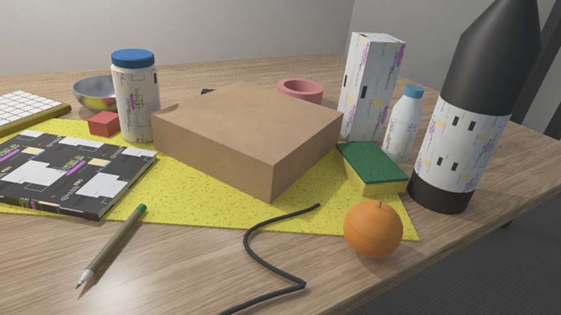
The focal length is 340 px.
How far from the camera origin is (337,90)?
0.905 metres

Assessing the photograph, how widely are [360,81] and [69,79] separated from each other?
2.172 ft

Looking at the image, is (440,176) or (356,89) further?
(356,89)

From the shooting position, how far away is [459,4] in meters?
2.417

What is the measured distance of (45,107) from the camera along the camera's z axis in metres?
0.620

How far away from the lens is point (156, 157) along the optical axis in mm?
538

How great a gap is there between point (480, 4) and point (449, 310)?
210.5 centimetres

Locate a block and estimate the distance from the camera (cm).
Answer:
[104, 124], 56.8 cm

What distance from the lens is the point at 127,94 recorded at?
52.3 centimetres

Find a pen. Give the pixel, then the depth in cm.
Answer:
[112,244], 37.0 cm

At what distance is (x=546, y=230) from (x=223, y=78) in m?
1.809

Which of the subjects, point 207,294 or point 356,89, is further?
point 356,89

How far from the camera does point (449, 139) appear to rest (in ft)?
1.453

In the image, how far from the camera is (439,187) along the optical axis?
0.473m

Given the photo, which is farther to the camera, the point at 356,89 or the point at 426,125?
the point at 426,125

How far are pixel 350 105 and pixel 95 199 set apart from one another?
1.437ft

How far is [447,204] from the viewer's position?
481 millimetres

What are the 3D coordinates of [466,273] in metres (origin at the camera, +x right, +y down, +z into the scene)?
(0.785, 0.489, 1.441)

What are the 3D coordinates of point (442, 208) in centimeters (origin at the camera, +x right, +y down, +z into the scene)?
(23.1, 7.2, 48.6)

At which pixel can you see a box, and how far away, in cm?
(369, 84), 59.4 cm
